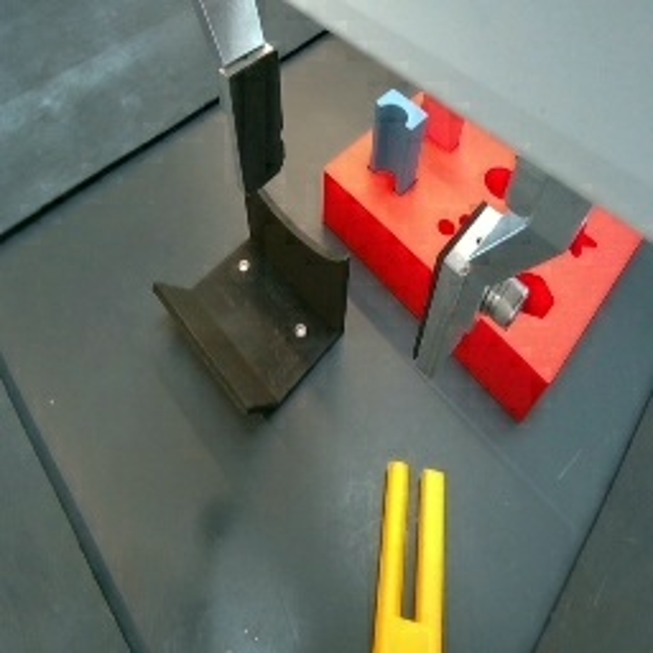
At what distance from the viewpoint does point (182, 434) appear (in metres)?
0.31

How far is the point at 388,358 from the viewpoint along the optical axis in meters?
0.34

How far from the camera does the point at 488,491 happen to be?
0.29m

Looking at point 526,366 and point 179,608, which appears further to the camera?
point 526,366

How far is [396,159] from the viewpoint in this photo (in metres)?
0.34

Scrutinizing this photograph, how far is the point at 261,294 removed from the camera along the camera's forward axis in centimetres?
35.6

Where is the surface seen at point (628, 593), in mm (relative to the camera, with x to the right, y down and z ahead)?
(183, 118, 234)

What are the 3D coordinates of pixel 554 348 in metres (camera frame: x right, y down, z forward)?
(0.170, 0.012, 0.285)

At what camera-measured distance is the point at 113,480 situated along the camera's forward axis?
29.0 centimetres

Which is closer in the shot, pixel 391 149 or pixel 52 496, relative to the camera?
pixel 52 496

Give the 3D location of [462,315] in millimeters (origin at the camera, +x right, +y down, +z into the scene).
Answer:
(42, -3, 116)

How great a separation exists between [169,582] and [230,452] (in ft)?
0.25

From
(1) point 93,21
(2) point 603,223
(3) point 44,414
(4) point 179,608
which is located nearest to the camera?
(4) point 179,608

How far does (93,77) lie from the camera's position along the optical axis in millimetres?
420

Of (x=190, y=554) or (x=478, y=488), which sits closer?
(x=190, y=554)

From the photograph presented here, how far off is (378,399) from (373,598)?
110mm

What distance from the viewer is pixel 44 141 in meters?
0.40

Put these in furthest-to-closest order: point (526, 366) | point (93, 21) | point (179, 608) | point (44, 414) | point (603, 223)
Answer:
point (93, 21) > point (603, 223) > point (44, 414) > point (526, 366) > point (179, 608)

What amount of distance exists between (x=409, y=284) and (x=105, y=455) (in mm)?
263

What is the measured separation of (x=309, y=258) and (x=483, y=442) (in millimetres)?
173

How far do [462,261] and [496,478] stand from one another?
0.23 m

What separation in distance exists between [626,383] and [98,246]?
487 mm

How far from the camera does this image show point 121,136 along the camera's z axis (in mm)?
433
